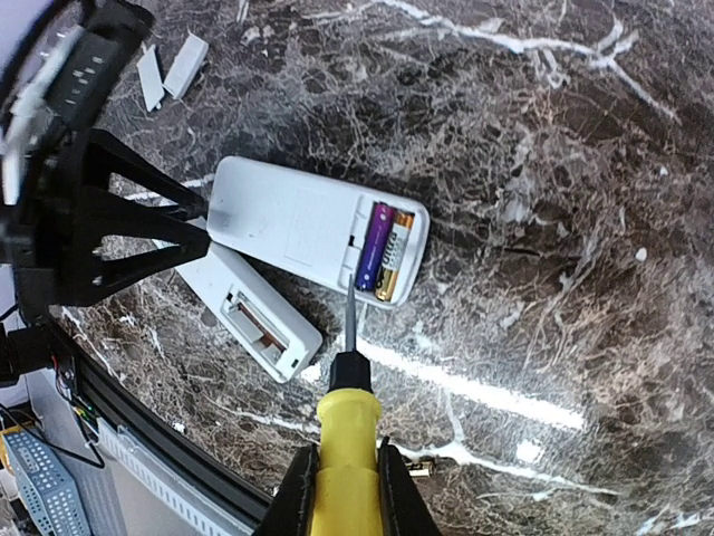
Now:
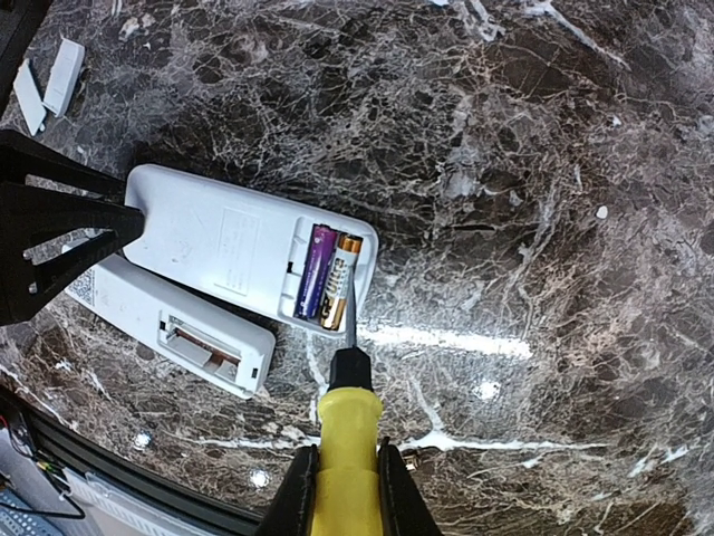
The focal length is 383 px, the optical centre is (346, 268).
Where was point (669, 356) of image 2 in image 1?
[693, 411]
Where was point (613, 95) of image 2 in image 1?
[662, 146]
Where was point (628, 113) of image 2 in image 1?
[676, 164]
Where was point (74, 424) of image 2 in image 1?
[121, 377]
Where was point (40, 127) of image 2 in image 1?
[157, 106]
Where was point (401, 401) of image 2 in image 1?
[430, 405]
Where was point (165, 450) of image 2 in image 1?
[201, 416]
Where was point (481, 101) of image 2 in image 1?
[542, 139]
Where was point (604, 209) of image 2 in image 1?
[643, 251]
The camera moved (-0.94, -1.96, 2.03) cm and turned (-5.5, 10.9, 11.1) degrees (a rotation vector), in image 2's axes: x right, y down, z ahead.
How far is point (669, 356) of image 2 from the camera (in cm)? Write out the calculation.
Same point in image 1: (693, 411)
Lens distortion: too large to triangulate
Depth ≈ 14.6 cm
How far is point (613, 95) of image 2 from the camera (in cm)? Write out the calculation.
Same point in image 1: (662, 146)
Lens distortion: too large to triangulate
Depth ≈ 12.5 cm
